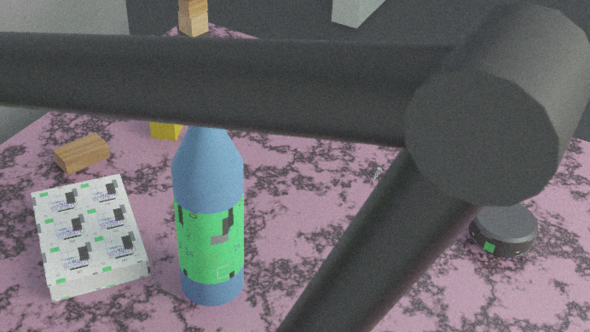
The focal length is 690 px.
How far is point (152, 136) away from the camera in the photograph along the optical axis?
1.052 m

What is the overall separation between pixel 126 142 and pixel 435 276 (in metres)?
0.500

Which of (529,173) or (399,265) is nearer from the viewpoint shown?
(529,173)

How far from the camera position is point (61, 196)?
35.61 inches

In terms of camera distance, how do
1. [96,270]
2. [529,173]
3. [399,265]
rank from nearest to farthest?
[529,173] → [399,265] → [96,270]

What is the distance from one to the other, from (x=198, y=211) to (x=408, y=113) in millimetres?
494

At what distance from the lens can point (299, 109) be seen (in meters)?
0.278

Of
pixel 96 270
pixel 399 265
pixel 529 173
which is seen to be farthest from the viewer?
pixel 96 270

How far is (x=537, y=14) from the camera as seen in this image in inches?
10.05

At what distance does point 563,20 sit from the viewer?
0.256 m

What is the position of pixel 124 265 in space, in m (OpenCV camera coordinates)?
(-0.203, 0.119, 0.817)

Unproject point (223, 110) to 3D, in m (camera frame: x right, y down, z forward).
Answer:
(-0.031, -0.024, 0.298)

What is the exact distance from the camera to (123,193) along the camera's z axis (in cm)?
91.5

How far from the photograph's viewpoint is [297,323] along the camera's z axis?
37.7 centimetres

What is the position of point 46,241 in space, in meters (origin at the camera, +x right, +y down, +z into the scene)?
(-0.304, 0.093, 0.841)

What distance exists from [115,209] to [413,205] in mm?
672

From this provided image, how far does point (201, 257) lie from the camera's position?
75.9cm

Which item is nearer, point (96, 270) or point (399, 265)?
point (399, 265)

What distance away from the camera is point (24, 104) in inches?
14.54

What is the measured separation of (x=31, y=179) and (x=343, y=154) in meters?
0.453

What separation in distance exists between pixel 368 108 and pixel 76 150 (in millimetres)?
802

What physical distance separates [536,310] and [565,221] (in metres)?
0.178
